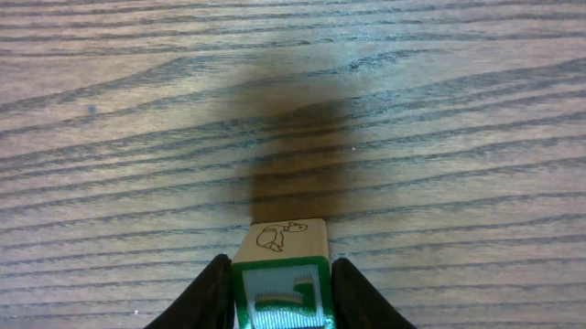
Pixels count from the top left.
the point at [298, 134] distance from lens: 11.1 cm
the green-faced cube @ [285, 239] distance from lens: 9.9 cm
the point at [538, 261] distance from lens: 11.2 cm
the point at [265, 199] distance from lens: 11.6 cm
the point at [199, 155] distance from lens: 11.5 cm
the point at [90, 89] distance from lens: 11.4 cm
